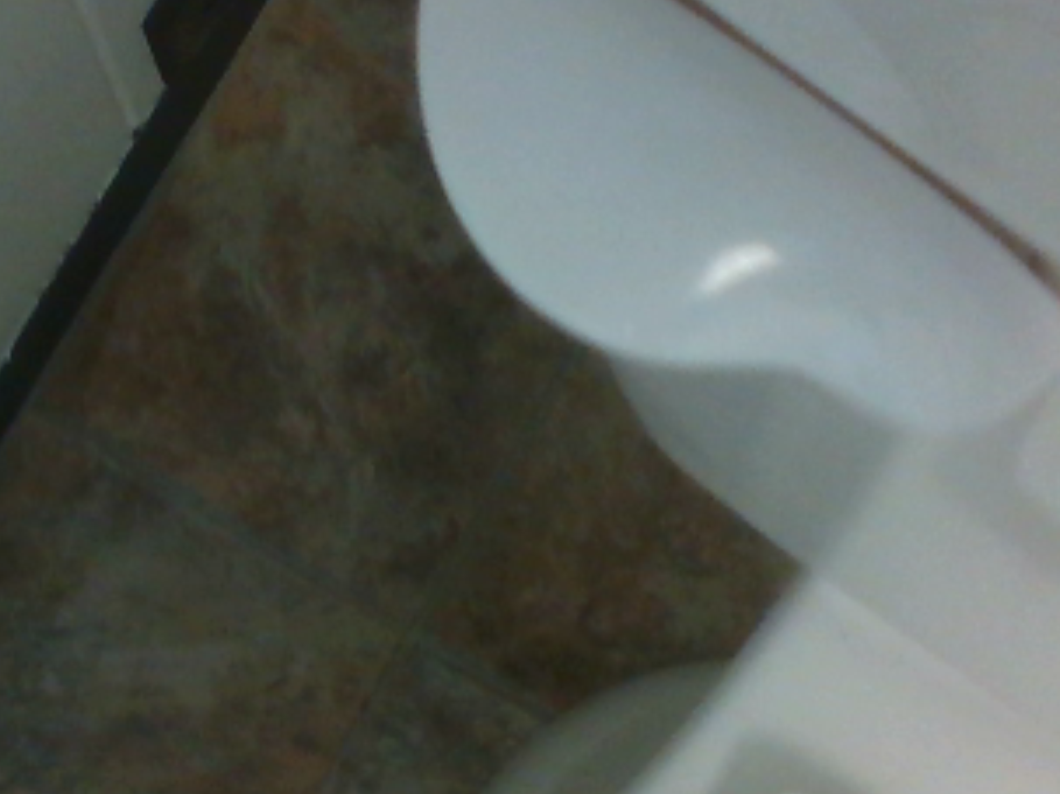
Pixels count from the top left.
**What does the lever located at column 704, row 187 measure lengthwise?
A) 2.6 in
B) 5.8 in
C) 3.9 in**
A)

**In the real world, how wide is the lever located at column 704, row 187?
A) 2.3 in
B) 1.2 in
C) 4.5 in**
B)

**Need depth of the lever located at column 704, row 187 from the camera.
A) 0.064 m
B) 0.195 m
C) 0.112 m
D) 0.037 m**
B)

